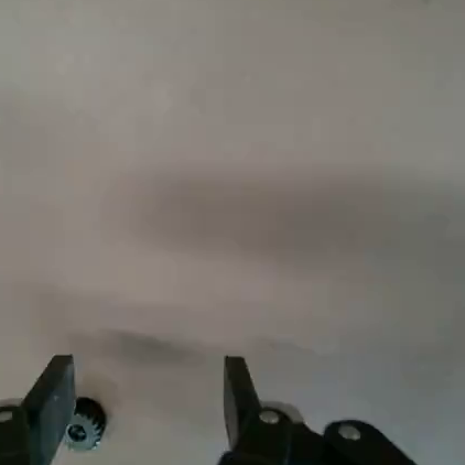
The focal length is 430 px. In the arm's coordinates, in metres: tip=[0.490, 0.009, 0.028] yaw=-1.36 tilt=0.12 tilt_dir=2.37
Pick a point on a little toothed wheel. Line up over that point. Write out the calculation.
Little toothed wheel: at (84, 426)
Where the gripper would land: (163, 335)
Error right in the picture ≈ -0.035 m
Error up in the picture ≈ -0.041 m
Picture right, in the arm's axes = (cos(yaw), sin(yaw)) = (cos(-1.36), sin(-1.36)) = (0.209, -0.978)
Picture up, in the arm's axes = (-sin(yaw), cos(yaw)) = (0.978, 0.209)
Move = error right × picture right + error up × picture up = -0.035 × (0.209, -0.978) + (-0.041) × (0.978, 0.209) = (-0.047, 0.026) m
Goal = tip + move = (0.490, 0.009) + (-0.047, 0.026) = (0.443, 0.035) m
Distance to move = √((-0.047)² + 0.026²) = 0.054 m
Lined up before moving (within 0.02 m)? 0.054 ≥ 0.02, so no
